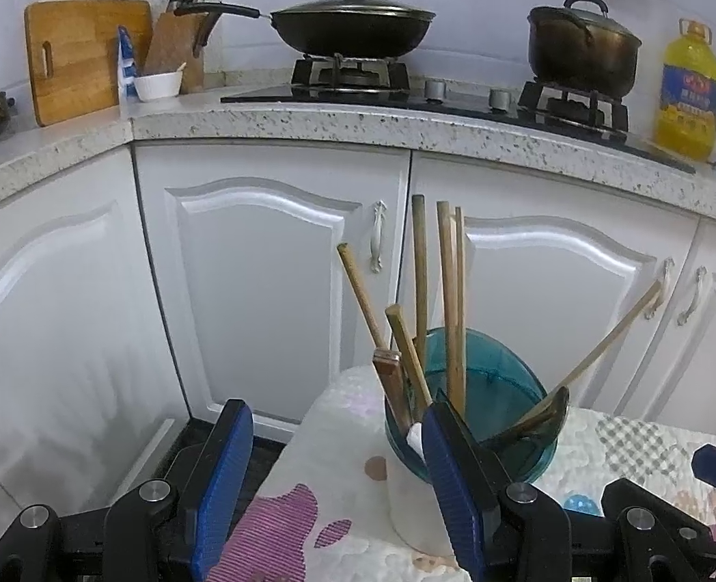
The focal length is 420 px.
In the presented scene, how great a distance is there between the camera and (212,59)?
0.971 meters

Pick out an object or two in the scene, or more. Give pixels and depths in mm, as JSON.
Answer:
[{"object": "holder", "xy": [409, 509], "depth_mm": 255}, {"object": "speckled counter", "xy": [341, 128], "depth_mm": 502}]

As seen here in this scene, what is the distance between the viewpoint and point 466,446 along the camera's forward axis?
9.1cm

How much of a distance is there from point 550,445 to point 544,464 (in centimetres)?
1.5

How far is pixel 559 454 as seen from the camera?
36.4cm

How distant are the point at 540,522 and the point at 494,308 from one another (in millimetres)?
572

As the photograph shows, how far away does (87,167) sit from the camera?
49.8cm

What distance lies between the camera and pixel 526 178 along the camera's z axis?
0.501 meters

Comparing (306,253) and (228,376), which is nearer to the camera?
(306,253)

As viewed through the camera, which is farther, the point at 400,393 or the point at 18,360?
the point at 18,360

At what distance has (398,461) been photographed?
0.786ft

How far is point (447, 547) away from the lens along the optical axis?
0.267 m

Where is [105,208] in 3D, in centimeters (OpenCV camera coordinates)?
(-38.7, -13.2, 56.0)

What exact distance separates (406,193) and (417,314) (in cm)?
32.5

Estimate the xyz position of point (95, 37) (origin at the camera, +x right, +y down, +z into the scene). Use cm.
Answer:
(-56.6, -57.3, 67.6)

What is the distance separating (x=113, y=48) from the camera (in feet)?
2.411

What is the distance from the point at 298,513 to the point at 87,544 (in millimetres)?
283

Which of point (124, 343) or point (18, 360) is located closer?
point (18, 360)
